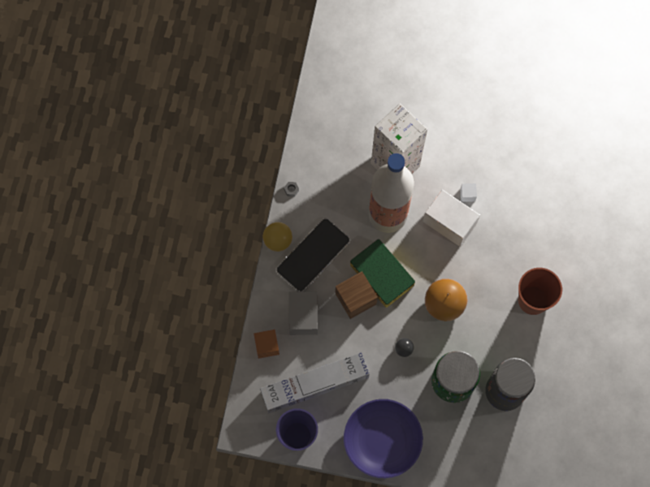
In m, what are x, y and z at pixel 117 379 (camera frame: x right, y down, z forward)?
(-0.488, 0.320, 3.182)

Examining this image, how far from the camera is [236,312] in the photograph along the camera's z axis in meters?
3.229

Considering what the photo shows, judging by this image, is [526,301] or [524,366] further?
[526,301]

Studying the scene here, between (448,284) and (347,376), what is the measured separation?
0.837 feet

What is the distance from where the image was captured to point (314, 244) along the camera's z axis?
2609 millimetres

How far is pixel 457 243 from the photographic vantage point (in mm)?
2608

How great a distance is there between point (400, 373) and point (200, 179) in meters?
0.984

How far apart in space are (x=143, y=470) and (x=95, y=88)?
96.7cm

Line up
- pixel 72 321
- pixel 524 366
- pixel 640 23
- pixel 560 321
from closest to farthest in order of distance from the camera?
pixel 524 366 < pixel 560 321 < pixel 640 23 < pixel 72 321

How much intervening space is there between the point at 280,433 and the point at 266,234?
383mm

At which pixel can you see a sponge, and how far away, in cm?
(383, 273), 257.1 cm

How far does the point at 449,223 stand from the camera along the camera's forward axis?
8.436ft

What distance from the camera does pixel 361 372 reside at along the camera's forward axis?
250.9 cm

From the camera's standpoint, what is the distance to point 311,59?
8.952 feet

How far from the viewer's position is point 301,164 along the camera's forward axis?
8.742 feet

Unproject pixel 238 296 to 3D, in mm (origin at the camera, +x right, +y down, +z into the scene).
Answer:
(-207, 128, 3240)

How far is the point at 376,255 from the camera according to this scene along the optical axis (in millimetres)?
2581

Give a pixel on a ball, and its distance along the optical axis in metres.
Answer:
[277, 236], 2.563 metres

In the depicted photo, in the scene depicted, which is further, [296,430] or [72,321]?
[72,321]
